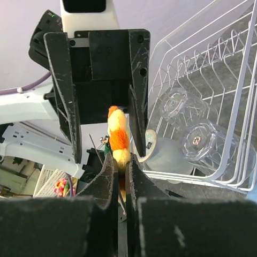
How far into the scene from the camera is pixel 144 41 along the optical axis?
203 millimetres

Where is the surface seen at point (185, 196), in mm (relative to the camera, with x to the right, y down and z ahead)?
(112, 134, 413)

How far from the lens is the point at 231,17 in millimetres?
552

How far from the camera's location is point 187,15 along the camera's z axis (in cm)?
59.7

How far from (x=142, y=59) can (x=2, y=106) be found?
28.7cm

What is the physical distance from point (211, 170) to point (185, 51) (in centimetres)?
42.8

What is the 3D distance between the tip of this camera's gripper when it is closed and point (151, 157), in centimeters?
23.7

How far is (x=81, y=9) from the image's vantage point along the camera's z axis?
0.202 m

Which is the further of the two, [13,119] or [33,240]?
[13,119]

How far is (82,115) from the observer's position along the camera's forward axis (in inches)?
9.44

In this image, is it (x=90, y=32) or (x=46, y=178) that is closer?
(x=90, y=32)

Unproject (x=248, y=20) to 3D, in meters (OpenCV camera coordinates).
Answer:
(0.287, -0.260, 0.498)

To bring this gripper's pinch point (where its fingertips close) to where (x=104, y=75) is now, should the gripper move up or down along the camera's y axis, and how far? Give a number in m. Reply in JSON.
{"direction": "up", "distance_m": 0.077}

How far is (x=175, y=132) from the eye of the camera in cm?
50.7

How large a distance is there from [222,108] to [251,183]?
0.167 metres

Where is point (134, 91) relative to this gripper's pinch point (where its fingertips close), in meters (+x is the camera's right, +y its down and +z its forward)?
(0.009, -0.056, 0.048)

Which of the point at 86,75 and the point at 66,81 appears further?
the point at 86,75

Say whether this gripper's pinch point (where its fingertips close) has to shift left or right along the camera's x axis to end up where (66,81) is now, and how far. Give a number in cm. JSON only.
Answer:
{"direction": "left", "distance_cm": 5.4}

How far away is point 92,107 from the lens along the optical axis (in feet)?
0.778

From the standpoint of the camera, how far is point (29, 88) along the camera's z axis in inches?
14.46

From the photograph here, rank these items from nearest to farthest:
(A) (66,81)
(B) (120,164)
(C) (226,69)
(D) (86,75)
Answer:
(B) (120,164) < (A) (66,81) < (D) (86,75) < (C) (226,69)

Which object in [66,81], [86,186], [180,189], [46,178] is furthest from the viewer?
[46,178]

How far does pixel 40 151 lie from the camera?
0.475m

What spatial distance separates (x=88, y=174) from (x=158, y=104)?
1.017 feet

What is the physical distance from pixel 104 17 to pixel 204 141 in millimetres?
201

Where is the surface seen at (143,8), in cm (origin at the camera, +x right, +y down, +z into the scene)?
(4.1, -33.4, 58.2)

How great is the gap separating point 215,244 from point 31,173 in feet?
19.674
